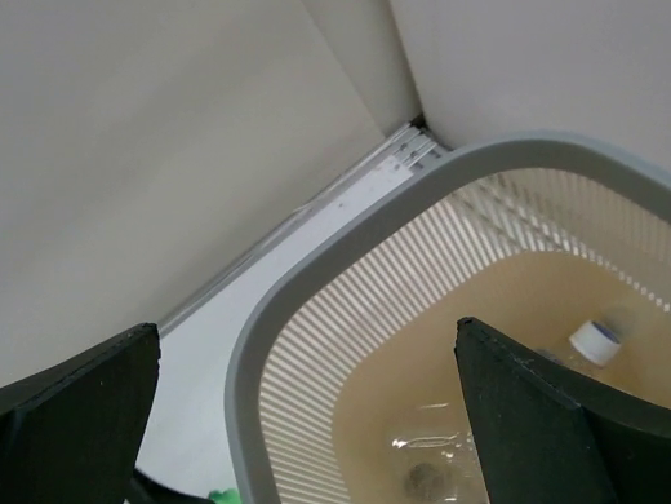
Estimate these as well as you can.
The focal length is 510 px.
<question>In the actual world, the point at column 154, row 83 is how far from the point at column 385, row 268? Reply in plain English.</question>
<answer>Measured point to point, the point at column 154, row 83 and the point at column 385, row 268 are 0.456 m apart.</answer>
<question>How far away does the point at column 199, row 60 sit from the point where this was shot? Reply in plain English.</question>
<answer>The point at column 199, row 60 sits 0.643 m from the camera.</answer>
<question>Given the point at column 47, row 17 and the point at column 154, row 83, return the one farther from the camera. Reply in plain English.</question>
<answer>Of the point at column 47, row 17 and the point at column 154, row 83, the one sitting further away is the point at column 154, row 83.</answer>
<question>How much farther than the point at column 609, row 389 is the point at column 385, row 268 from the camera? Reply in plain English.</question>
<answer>Measured from the camera, the point at column 385, row 268 sits behind the point at column 609, row 389 by 0.240 m.</answer>
